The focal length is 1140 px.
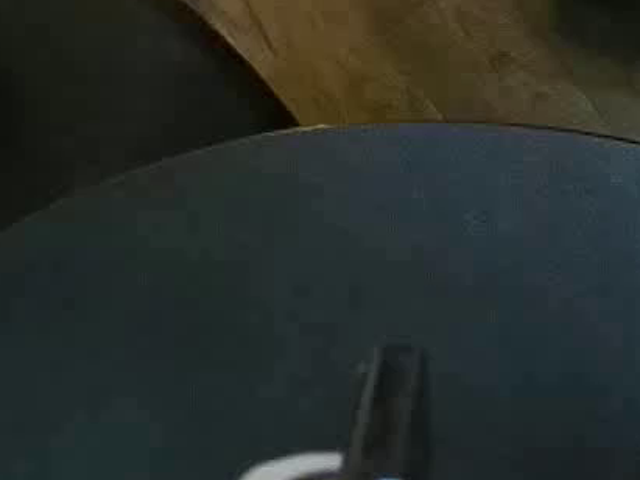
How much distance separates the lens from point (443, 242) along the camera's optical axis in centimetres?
58.5

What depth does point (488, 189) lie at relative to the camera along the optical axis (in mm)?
574

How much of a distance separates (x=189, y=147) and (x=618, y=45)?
590 millimetres

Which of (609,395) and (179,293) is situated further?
(179,293)

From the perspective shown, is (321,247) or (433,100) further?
(433,100)

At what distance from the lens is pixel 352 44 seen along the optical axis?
142.1cm

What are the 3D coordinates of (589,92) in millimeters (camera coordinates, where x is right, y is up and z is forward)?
(316, 175, 1320)

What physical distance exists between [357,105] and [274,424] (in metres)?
0.847

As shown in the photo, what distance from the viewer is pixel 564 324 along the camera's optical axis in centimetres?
56.5

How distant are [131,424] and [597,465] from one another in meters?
0.260

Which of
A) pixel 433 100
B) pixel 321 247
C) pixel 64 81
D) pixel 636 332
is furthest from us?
pixel 433 100

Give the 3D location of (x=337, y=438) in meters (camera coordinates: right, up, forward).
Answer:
(0.010, -0.106, 0.615)

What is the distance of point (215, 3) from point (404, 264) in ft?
3.143

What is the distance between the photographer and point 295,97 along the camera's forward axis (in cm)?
145.7

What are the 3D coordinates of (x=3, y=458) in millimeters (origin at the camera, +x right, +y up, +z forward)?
(-175, -125, 689)

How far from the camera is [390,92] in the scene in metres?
1.410

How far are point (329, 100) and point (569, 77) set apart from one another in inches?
11.86

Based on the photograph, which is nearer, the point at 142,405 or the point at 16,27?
the point at 142,405

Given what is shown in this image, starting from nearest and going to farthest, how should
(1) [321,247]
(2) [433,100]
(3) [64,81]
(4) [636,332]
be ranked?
(4) [636,332], (1) [321,247], (3) [64,81], (2) [433,100]

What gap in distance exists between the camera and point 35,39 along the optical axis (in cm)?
99.1

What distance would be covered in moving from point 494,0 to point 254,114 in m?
0.523

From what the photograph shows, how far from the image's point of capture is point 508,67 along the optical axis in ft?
4.438

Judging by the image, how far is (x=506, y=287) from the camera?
575 mm
